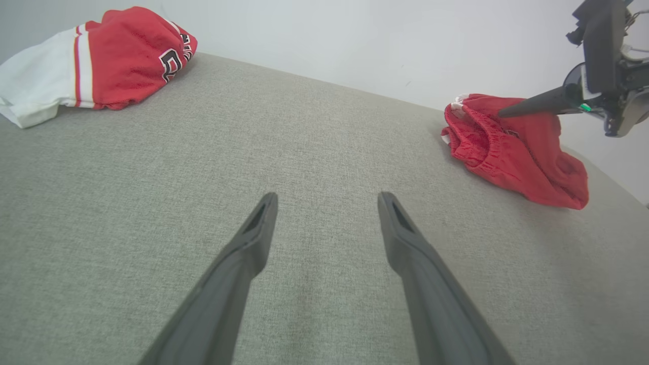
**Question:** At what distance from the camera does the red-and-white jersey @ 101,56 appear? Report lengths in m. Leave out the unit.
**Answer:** 0.248

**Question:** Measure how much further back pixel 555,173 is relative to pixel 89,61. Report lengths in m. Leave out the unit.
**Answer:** 0.047

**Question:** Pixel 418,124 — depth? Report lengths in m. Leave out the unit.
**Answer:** 0.398

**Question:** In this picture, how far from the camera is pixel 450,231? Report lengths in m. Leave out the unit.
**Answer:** 0.247

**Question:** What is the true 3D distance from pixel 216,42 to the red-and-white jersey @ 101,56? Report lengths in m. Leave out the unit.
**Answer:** 0.408

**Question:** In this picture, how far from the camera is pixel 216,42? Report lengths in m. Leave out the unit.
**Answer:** 0.589

